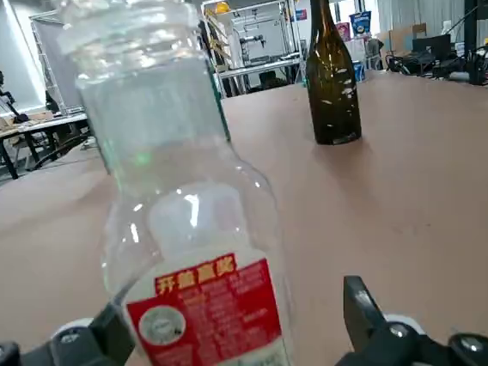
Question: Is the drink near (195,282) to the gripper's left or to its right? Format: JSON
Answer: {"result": "left"}

